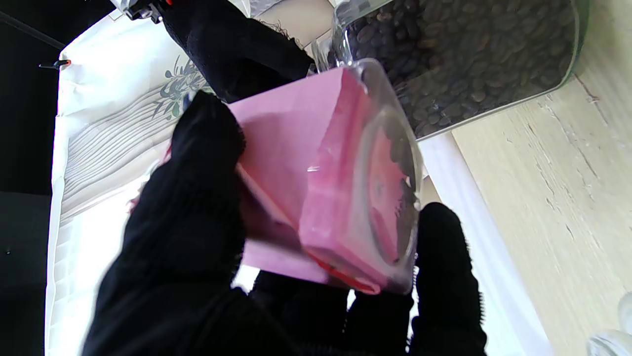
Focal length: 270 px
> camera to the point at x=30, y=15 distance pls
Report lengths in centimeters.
Roughly 218.7 cm.
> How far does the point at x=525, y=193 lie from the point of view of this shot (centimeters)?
28.8 cm.
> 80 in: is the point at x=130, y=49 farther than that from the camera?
No.
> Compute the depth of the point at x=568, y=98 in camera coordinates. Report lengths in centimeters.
Around 17.6 cm.
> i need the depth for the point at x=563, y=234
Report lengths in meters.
I'd say 0.244 m.
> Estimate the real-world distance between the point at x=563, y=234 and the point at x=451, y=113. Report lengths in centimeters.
Estimated: 18.8 cm.
